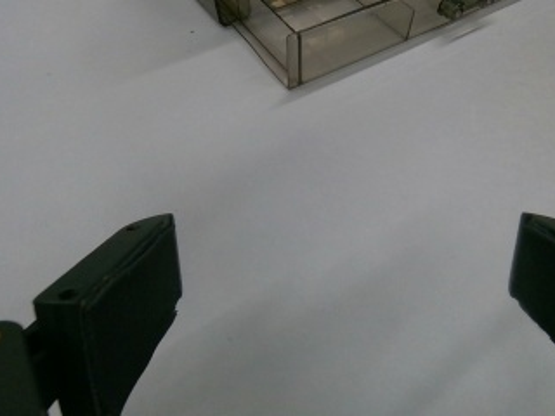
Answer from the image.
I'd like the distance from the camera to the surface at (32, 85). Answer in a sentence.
The distance from the camera to the surface at (32, 85) is 20.9 centimeters.

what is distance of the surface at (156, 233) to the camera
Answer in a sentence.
The surface at (156, 233) appears at a camera distance of 7.8 centimeters.

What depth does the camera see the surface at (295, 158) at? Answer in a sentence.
Looking through the camera, the surface at (295, 158) is about 16.9 centimeters away.

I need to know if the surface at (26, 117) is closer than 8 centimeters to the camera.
no

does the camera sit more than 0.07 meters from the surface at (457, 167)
yes

